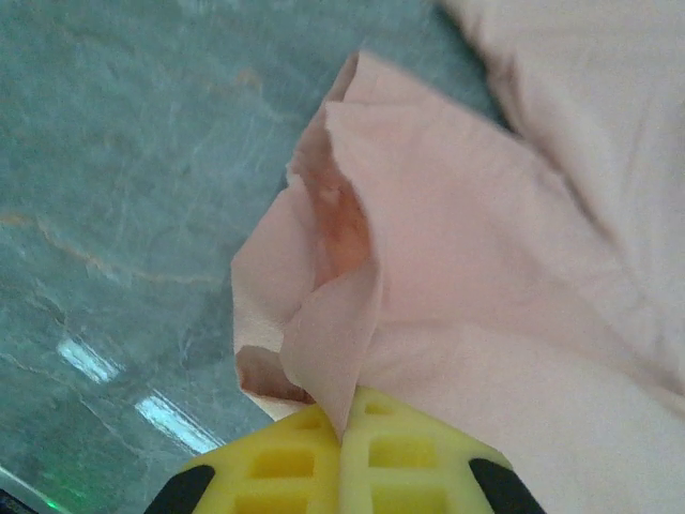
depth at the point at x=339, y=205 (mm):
271
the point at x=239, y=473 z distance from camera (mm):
62
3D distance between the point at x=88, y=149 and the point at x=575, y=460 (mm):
389
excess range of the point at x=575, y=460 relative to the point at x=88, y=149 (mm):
49
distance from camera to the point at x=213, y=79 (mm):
267
